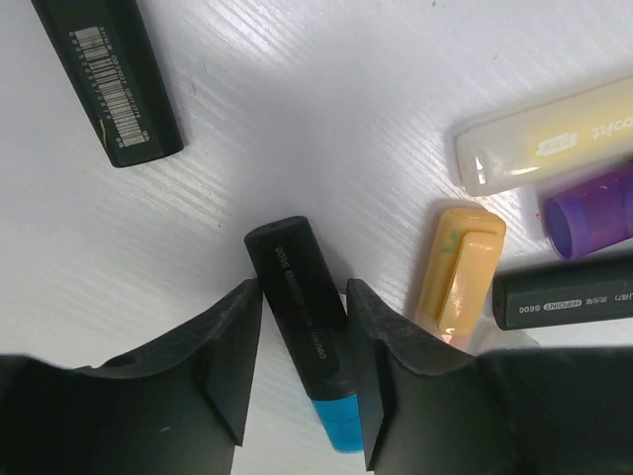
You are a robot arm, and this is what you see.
Measured from the camera, the surface at [289, 87] is 12 centimeters away.
Straight-line distance, the surface at [75, 22] to the surface at [248, 164]: 6 centimeters.
From the surface at [36, 342] to the surface at [587, 76] it is 22 centimeters.
Out of the surface at [248, 164] and the surface at [36, 342], closest to the camera is the surface at [248, 164].
The estimated depth of the surface at [587, 76] from the camera is 12 centimeters.
The actual distance between the surface at [544, 79] and the surface at [391, 232] is close to 7 centimeters.
Weighing the surface at [391, 232] against the surface at [75, 22] for camera distance, the nearer is the surface at [75, 22].
